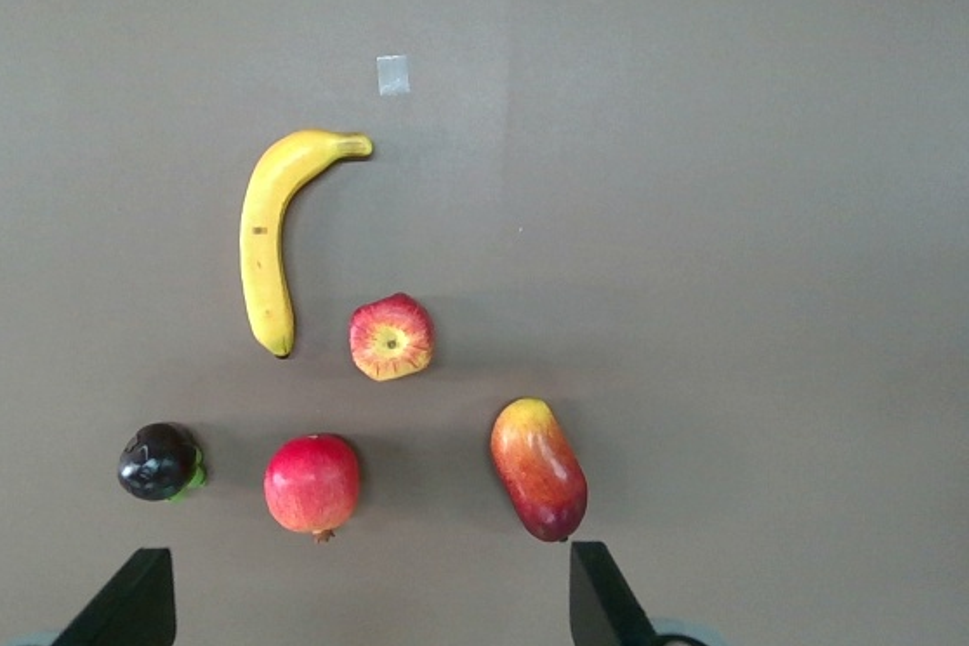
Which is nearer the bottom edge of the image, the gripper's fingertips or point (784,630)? point (784,630)
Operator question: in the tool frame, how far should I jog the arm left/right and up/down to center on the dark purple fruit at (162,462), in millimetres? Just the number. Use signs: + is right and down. [-197, 97]
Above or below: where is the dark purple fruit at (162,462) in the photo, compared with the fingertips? above
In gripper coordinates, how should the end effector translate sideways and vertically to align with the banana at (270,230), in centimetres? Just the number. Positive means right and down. [-10.6, -8.9]
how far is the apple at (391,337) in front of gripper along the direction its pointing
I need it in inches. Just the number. 13.7
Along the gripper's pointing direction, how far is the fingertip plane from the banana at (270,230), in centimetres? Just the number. 37.0
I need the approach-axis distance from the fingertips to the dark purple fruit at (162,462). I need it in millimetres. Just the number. 368
